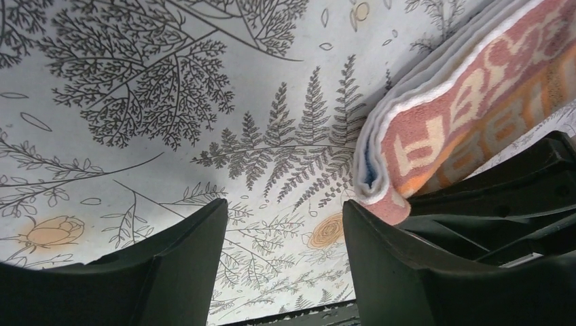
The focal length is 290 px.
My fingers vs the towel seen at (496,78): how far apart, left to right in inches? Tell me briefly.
Roughly 5.3 in right for the towel.
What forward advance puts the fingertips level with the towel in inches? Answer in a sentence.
That'd be 3.1 in.
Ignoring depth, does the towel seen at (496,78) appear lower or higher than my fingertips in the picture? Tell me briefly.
In the picture, the towel seen at (496,78) appears higher than the fingertips.
